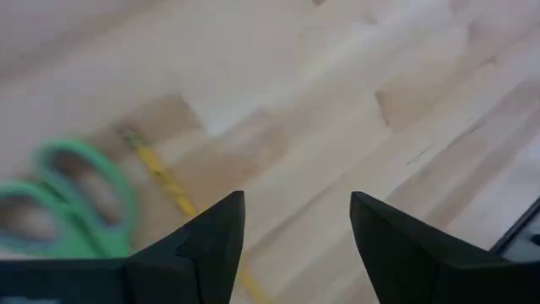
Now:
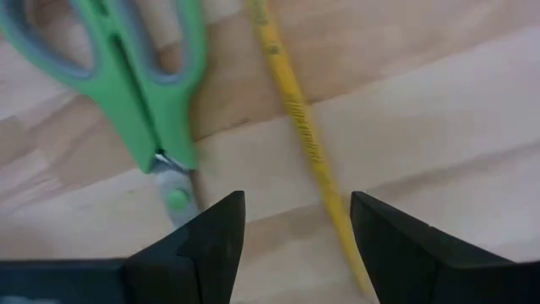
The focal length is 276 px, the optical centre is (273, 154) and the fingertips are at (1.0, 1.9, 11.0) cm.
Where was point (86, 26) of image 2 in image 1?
[50, 213]
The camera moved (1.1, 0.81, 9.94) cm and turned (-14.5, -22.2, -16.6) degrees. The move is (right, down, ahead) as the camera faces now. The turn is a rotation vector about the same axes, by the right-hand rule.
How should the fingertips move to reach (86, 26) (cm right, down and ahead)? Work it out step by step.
Match in image 1: (50, 213)
Lens distortion: small
Without the rotation = (50, 213) rotated by (14.5, 22.2, 16.6) degrees = (192, 98)
Disparity in x = 192 - 86 = 106 px
Pixels from centre = 192 - 273 = -81 px
Depth = (focal length * move right - pixels from centre * move ahead) / disparity = (276 * 1.1 - (-81) * 9.94) / 106 = (303.6 - (-805.14)) / 106 = 1108.74 / 106 = 10.5 cm
Right of the camera = (x - centre x) * depth / focal length = (86 - 273) * 10.5 / 276 = -7.1 cm
Down from the camera = (y - centre y) * depth / focal length = (26 - 154) * 10.5 / 276 = -4.9 cm
From the fingertips = (right, down, depth) - fingertips = (-7.1, -4.9, 10.5) - (1.0, 1.9, 11.0) = (-8.1, -6.8, -0.5) cm
If I closed now, would that point be between the fingertips? no
